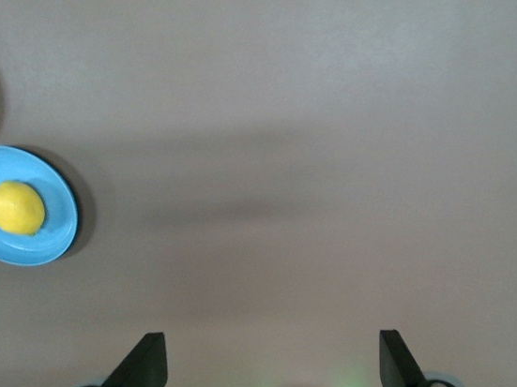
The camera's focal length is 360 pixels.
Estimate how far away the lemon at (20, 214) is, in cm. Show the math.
True span ≈ 7.7 cm
Opposite edges: (20, 183), (20, 233)
Apparent span = 233 - 183 = 50 px
Distance = focal length * true span / apparent span = 360 * 7.7 / 50 = 55.4 cm
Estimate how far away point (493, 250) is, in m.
0.58
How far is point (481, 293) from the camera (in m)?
0.61
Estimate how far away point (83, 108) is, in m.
0.53
